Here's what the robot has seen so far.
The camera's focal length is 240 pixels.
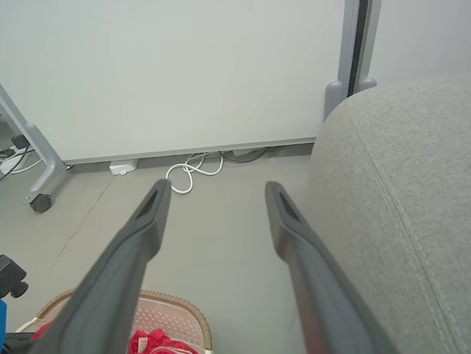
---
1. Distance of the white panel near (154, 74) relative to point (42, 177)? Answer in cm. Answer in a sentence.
In the real scene, point (42, 177) and the white panel near (154, 74) are separated by 55.9 centimetres, point to point.
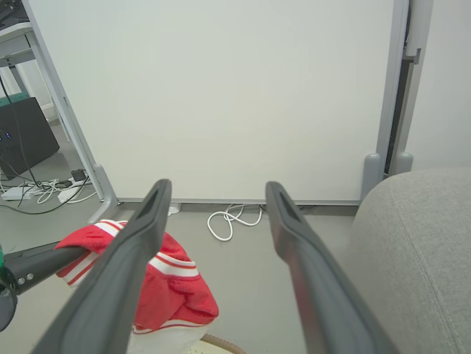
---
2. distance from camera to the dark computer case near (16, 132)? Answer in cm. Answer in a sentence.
The camera is separated from the dark computer case near (16, 132) by 161.2 centimetres.
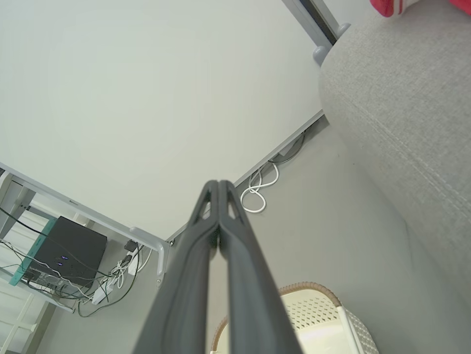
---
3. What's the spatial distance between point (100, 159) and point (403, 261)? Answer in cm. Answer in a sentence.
The estimated distance from point (403, 261) to point (100, 159) is 87.7 centimetres.
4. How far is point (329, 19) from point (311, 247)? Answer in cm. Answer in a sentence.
Point (329, 19) and point (311, 247) sit about 59.1 centimetres from each other.
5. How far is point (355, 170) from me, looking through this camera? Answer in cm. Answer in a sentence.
Looking through the camera, point (355, 170) is about 66.0 centimetres away.
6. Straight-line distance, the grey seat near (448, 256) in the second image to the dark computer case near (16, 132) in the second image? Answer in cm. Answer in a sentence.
distance from the grey seat near (448, 256) in the second image to the dark computer case near (16, 132) in the second image is roughly 230.7 centimetres
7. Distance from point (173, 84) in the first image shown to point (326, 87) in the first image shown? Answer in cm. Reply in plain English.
Straight-line distance, point (326, 87) in the first image shown to point (173, 84) in the first image shown: 40.2 centimetres.
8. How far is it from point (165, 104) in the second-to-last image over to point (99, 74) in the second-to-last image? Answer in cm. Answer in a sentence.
The 3D distance between point (165, 104) in the second-to-last image and point (99, 74) in the second-to-last image comes to 23.2 centimetres.
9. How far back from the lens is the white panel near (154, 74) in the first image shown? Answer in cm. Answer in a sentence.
The camera depth at the white panel near (154, 74) in the first image shown is 62.0 centimetres.
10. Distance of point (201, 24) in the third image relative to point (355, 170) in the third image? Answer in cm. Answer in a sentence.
The 3D distance between point (355, 170) in the third image and point (201, 24) in the third image comes to 55.3 centimetres.
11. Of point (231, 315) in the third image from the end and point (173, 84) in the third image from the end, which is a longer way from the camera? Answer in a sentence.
Between point (173, 84) in the third image from the end and point (231, 315) in the third image from the end, the one that lies farther from the camera is point (173, 84) in the third image from the end.
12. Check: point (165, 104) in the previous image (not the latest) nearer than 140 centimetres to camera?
Yes.
